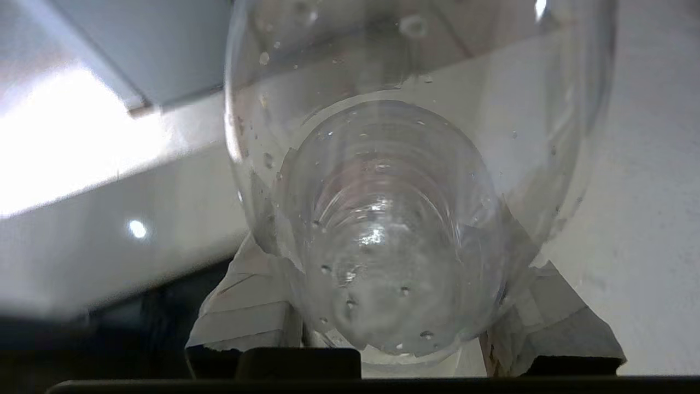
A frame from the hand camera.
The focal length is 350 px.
| distance camera to the spot at pixel (118, 319) | 45.7 centimeters. |
| 3D dist the spot at pixel (606, 305) to the spot at pixel (136, 202) | 65.2 centimeters. |
| range to the spot at pixel (607, 126) | 49.0 centimeters. |
| sensor-to-spot at pixel (136, 202) distance | 54.8 centimeters. |
